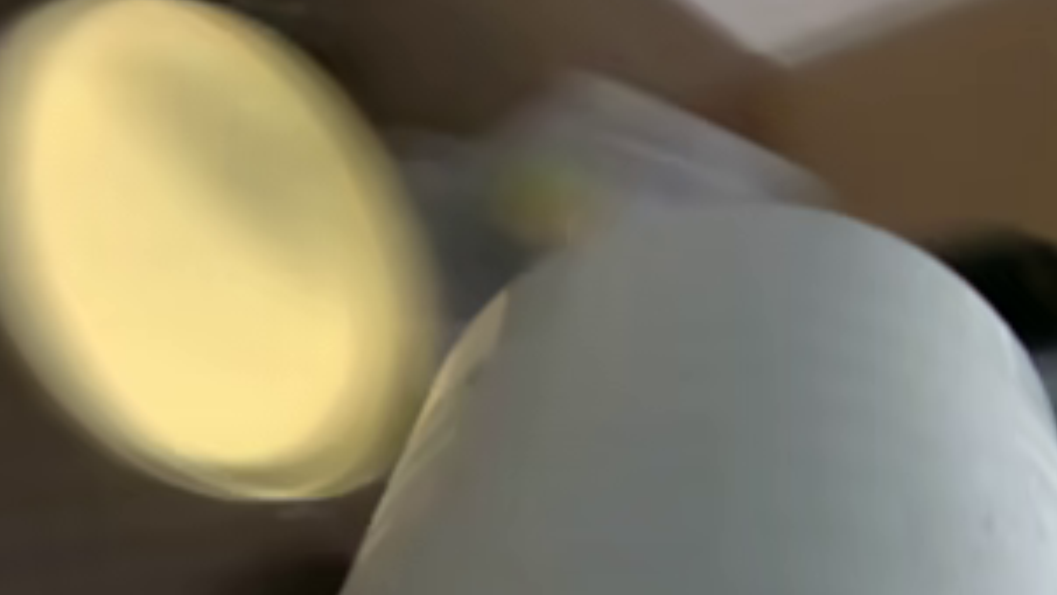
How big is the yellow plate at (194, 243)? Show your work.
Actual span ≈ 19.6 cm
Edges: (34, 12), (364, 482)
Span in the image = √((364 − 34)² + (482 − 12)²) = 574 px
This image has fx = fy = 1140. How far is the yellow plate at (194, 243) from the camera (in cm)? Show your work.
Depth = focal length × actual span ÷ span in the image = 1140 × 19.6 ÷ 574 = 38.9 cm
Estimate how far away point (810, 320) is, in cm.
9.7
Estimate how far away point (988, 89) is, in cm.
96.4
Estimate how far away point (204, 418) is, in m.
0.395
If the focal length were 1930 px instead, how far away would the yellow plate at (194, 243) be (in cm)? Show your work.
Depth = focal length × actual span ÷ span in the image = 1930 × 19.6 ÷ 574 = 65.9 cm
